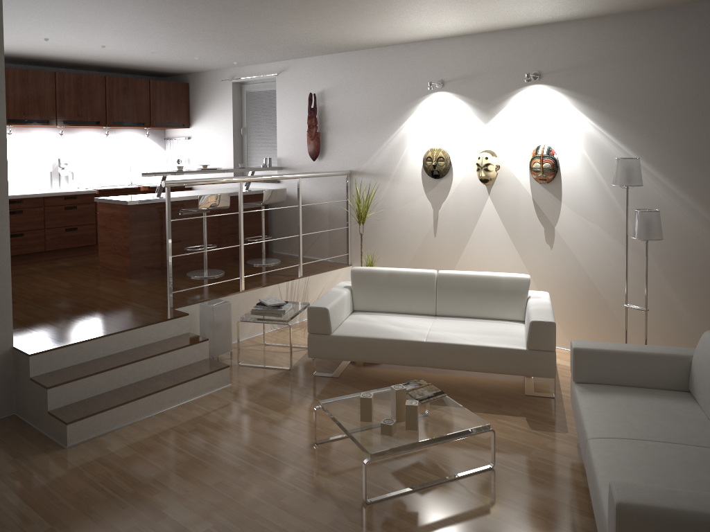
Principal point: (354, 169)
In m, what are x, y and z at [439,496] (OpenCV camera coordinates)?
(0.43, 1.65, 3.06)

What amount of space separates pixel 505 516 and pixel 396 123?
4.01m

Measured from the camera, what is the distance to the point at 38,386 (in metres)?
3.82

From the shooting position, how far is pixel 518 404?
4133mm

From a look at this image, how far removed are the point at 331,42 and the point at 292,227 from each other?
2.39 m

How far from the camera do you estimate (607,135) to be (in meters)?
4.93

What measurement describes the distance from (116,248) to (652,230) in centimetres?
497

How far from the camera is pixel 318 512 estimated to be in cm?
293

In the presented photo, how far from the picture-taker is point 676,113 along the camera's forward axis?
460 centimetres

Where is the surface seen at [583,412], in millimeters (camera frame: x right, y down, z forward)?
(1183, 1262, 3143)

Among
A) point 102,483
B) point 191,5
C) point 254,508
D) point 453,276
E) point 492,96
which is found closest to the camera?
point 254,508

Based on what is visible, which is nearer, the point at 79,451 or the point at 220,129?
the point at 79,451

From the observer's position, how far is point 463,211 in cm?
581

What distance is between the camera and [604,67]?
4.92 m

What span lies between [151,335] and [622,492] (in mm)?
3492

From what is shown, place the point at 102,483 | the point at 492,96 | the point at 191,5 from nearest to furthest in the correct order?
the point at 102,483
the point at 191,5
the point at 492,96

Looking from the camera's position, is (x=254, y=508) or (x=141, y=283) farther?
(x=141, y=283)

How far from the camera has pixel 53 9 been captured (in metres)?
4.49

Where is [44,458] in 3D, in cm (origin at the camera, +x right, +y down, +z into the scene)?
(-177, 165, 347)

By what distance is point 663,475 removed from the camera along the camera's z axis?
8.19ft

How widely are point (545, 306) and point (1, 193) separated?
384 centimetres

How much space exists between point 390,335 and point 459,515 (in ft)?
5.25

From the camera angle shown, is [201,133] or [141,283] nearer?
[141,283]
